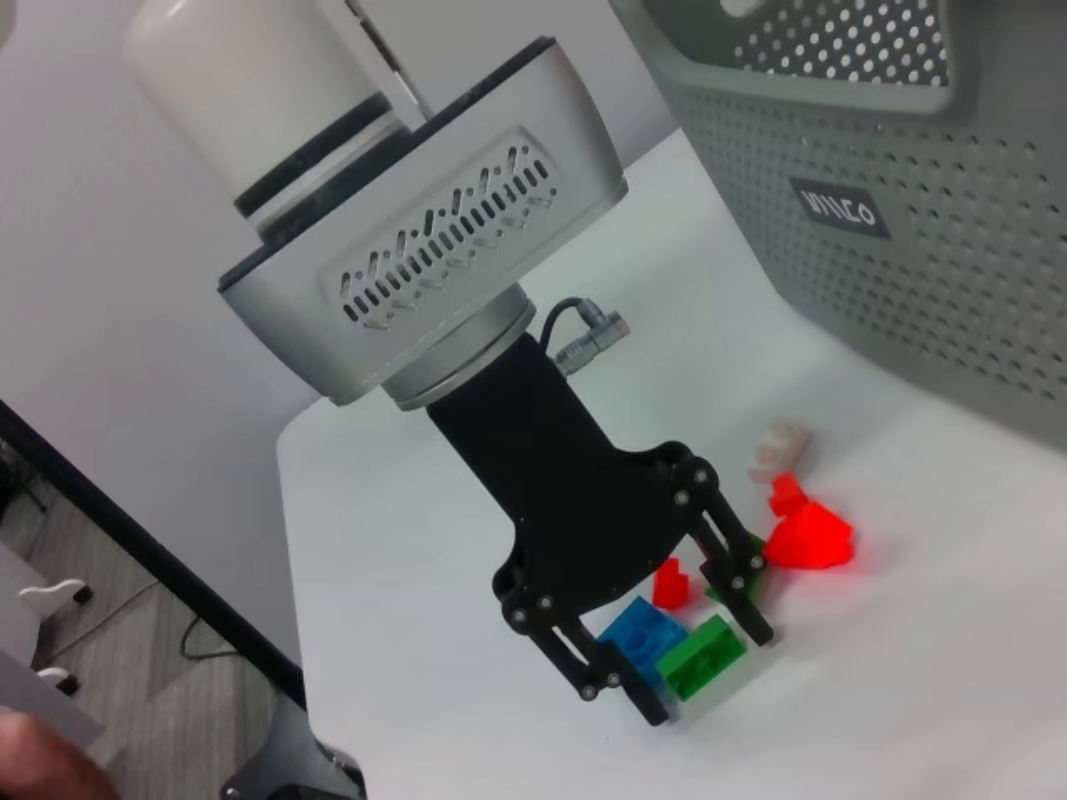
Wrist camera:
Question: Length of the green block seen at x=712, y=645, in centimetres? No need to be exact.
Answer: 3

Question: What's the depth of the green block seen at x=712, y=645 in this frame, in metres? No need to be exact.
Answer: 0.38

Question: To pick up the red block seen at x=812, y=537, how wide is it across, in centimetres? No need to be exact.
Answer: 3

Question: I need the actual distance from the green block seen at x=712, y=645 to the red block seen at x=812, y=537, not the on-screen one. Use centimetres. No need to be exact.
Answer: 6

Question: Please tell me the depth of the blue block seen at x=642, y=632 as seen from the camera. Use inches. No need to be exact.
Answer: 16

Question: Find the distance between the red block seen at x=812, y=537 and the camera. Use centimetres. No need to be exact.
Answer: 39

